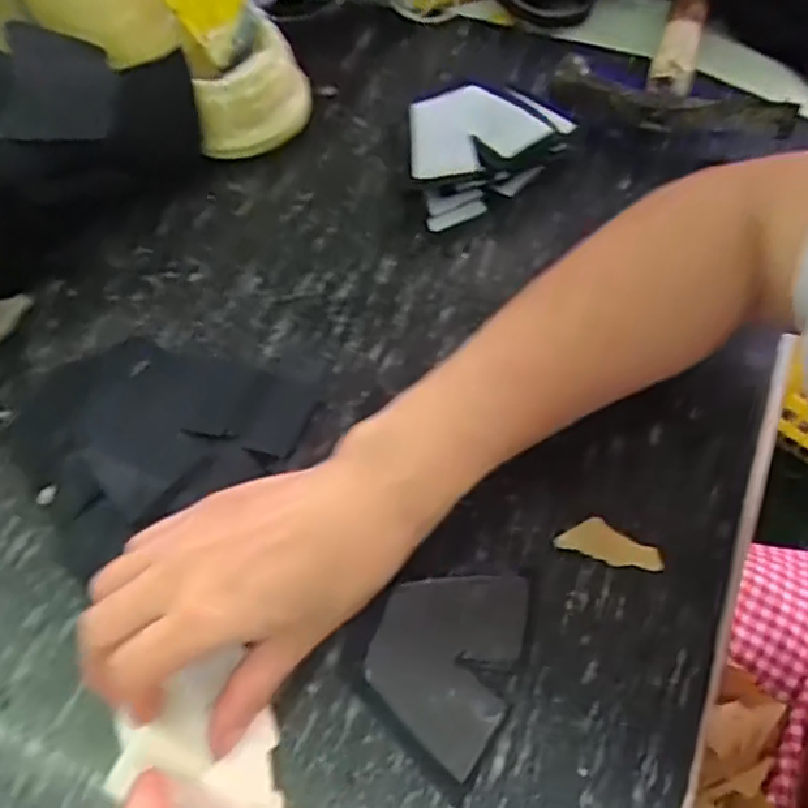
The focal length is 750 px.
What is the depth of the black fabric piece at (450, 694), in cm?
32.1
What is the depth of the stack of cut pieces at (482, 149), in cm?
44.5
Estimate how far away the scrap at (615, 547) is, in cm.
34.1
